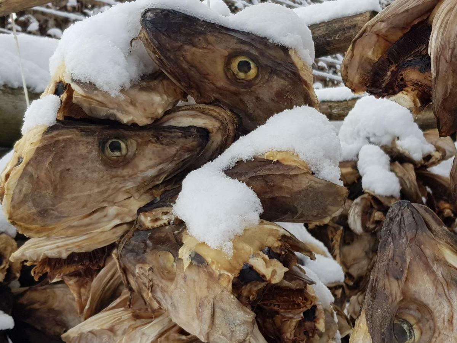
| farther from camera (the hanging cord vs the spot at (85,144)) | the hanging cord |
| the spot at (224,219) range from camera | 567 mm |
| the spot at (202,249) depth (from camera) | 568 mm |
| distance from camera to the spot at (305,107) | 626 mm |
